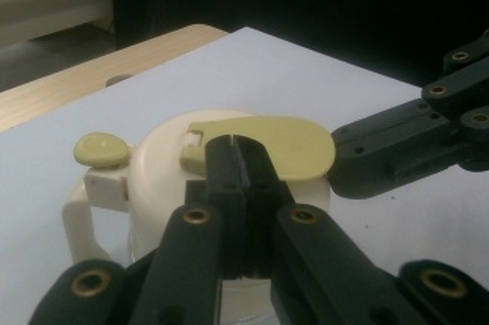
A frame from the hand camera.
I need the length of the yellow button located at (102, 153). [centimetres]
The length of the yellow button located at (102, 153) is about 2.1 cm.
